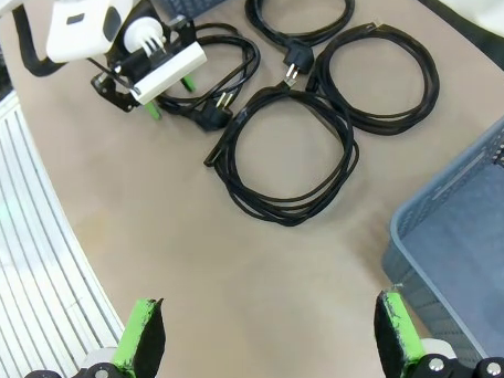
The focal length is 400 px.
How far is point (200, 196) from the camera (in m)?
0.47
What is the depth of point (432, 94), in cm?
46.1
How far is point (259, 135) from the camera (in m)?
0.49
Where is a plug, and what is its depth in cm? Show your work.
Location: (300, 60)
Edge pixels: (295, 79), (303, 43)
Apparent span = √((303 − 295)² + (79 − 43)²) = 37 px
Real span ≈ 4.8 cm
Distance from the camera = focal length × real span ÷ apparent span = 400 × 4.8 ÷ 37 = 51.9 cm
